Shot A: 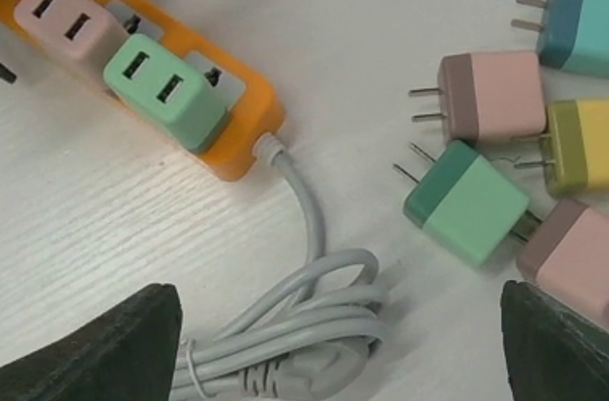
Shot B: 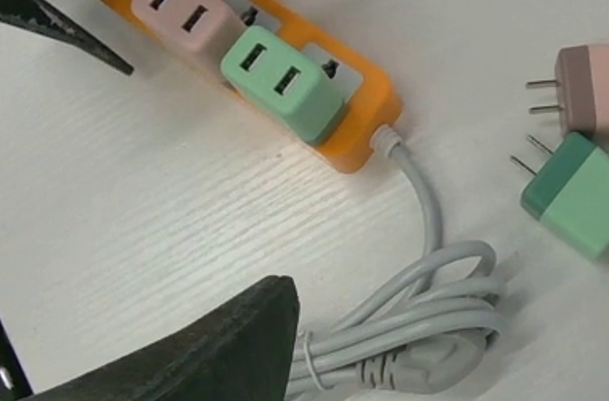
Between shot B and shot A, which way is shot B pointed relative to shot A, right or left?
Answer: left
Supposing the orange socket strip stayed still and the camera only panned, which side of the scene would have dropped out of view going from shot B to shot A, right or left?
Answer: left
